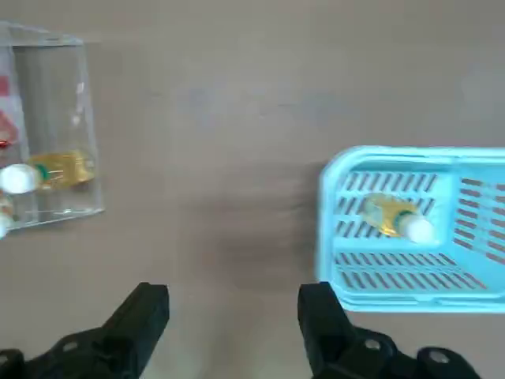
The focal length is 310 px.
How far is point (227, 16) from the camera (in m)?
0.53
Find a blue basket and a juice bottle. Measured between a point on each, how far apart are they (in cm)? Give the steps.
Blue basket: pixel (377, 272), depth ≈ 51.2 cm
Juice bottle: pixel (395, 216), depth ≈ 47.8 cm
Offset across the image ≈ 9.8 cm
Depth offset = 51.2 − 47.8 = 3.4 cm
Total distance = √(offset across the image² + depth offset²) = √(9.8² + 3.4²) = 10.4 cm
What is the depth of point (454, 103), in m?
0.56
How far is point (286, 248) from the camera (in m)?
0.61
